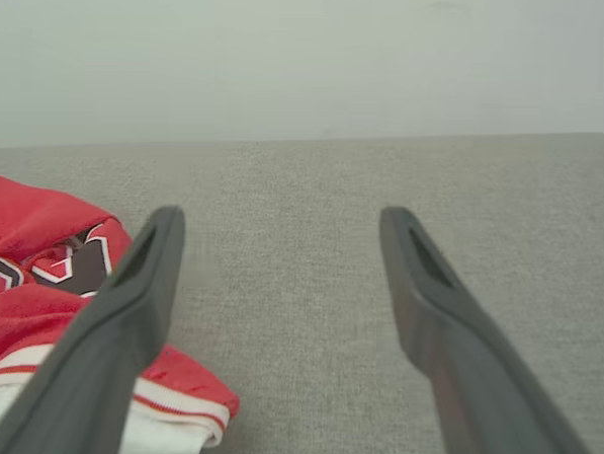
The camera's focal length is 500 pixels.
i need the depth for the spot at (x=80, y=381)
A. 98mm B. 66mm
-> B. 66mm
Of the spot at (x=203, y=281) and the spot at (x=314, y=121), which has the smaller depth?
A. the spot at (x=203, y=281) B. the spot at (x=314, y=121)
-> A. the spot at (x=203, y=281)
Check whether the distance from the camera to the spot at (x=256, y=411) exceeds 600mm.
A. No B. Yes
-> A. No
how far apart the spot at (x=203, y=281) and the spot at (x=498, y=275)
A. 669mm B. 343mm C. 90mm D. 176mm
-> D. 176mm
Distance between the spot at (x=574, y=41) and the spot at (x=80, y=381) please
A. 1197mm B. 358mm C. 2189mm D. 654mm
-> D. 654mm
